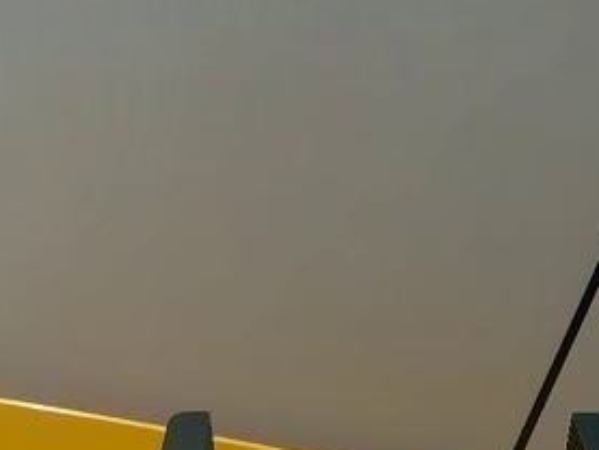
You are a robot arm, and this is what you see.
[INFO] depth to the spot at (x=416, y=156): 25.8 cm
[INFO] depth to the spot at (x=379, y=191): 26.3 cm
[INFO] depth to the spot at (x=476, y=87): 24.8 cm
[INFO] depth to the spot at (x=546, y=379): 29.2 cm
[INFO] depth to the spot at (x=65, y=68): 25.0 cm
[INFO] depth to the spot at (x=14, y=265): 27.7 cm
